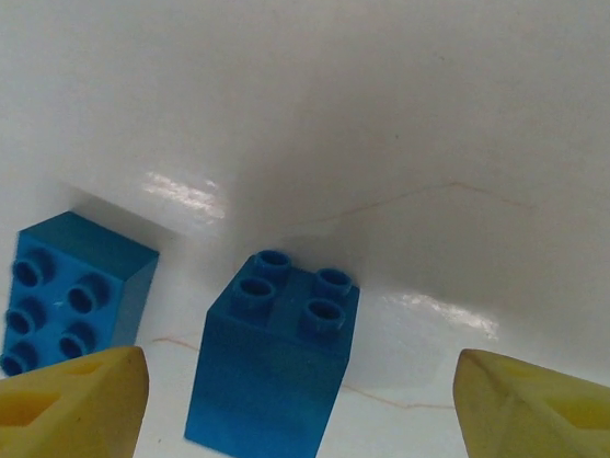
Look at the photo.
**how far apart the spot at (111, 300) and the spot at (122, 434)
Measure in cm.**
In the real scene, the spot at (111, 300) and the spot at (122, 434) are separated by 3.9 cm, point to point.

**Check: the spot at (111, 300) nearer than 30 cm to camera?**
Yes

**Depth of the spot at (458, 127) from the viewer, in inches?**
Measured from the camera, the spot at (458, 127) is 3.9 in away.

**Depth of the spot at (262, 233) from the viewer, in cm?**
The z-distance from the camera to the spot at (262, 233) is 11.8 cm.

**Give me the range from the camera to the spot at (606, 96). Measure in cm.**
The estimated depth of the spot at (606, 96) from the camera is 9.2 cm.

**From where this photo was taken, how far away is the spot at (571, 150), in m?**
The spot at (571, 150) is at a depth of 0.096 m.

